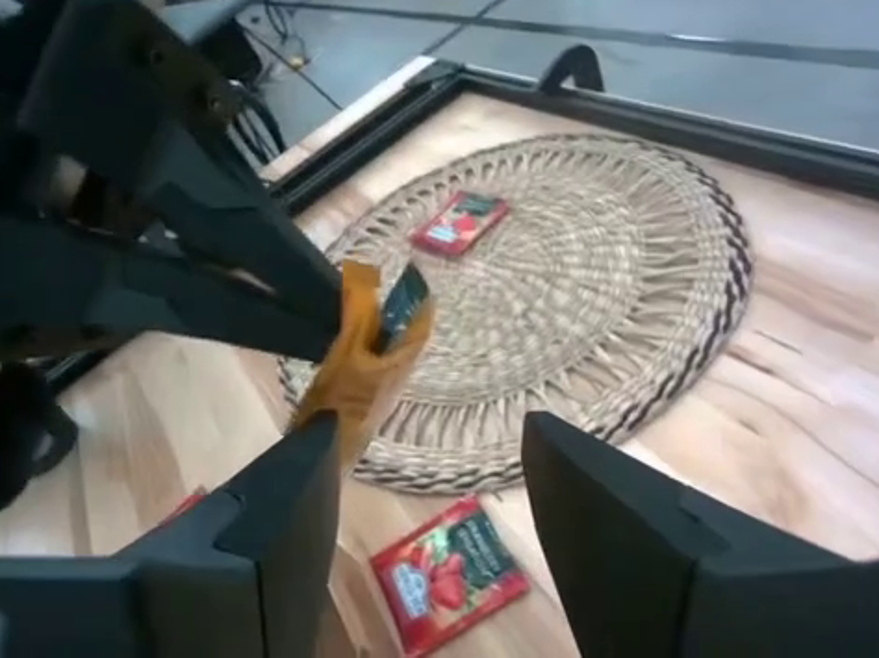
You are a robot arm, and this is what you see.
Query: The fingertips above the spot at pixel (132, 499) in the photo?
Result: yes
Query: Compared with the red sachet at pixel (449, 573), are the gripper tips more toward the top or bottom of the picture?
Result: top
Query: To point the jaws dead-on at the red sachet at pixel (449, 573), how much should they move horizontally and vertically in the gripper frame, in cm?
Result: 3.2 centimetres to the right, then 18.5 centimetres down
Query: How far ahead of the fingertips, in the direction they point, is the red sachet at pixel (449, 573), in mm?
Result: ~166 millimetres
